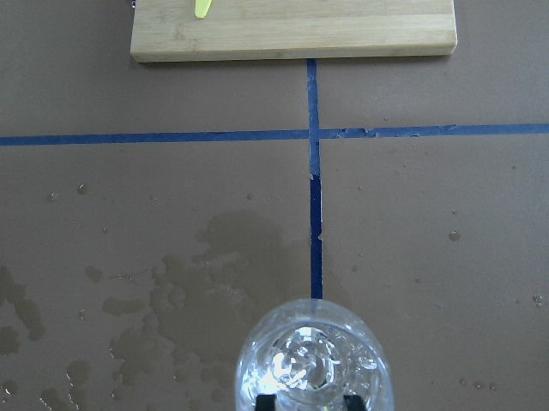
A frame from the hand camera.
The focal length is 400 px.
Prompt: Depth of point (316, 110) from the viewer in cm? A rough figure will do. Use a full sentence.
Response: The camera's distance to point (316, 110) comes out to 40 cm.

Prompt: How far would I have to move to get from point (348, 26) to point (481, 189) in a straight line in cm? A rough figure will do. Use a full sentence.
Response: The distance from point (348, 26) to point (481, 189) is 21 cm.

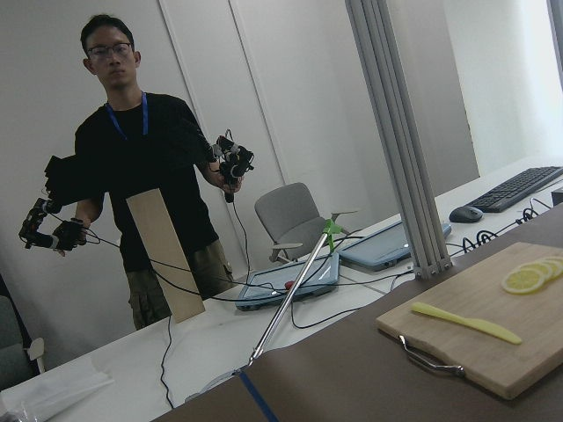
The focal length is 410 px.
Prompt: Depth of point (421, 241) from the viewer in cm? A rough figure will do. Use a full sentence.
Response: The camera's distance to point (421, 241) comes out to 72 cm.

Prompt: How far would I have to move to get from point (129, 351) to point (178, 273) in a straight line in cm? A rough figure will do. Use a full sentence.
Response: The distance from point (129, 351) to point (178, 273) is 25 cm.

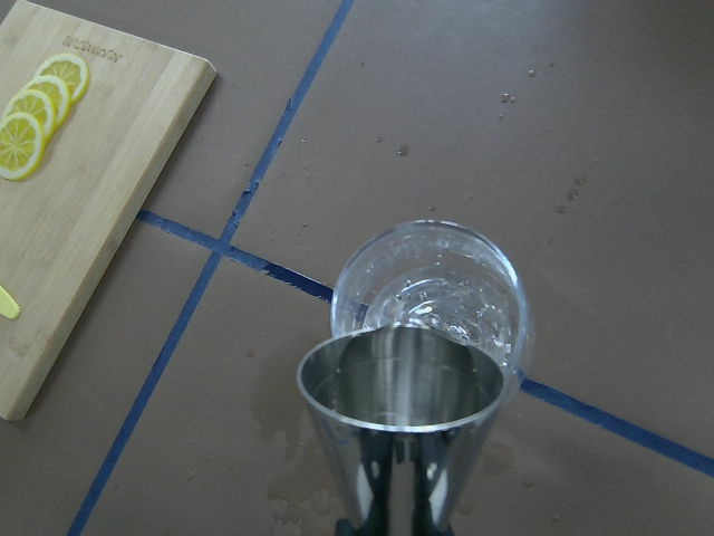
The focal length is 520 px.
Prompt: Depth of point (299, 139) from the viewer in cm? A rough figure will do. Use a full sentence.
Response: The camera's distance to point (299, 139) comes out to 42 cm.

Prompt: How far would I have to move to get from point (176, 118) to point (55, 66) in a straight line in cm? A rough figure will do. Use a full sentence.
Response: The distance from point (176, 118) to point (55, 66) is 14 cm.

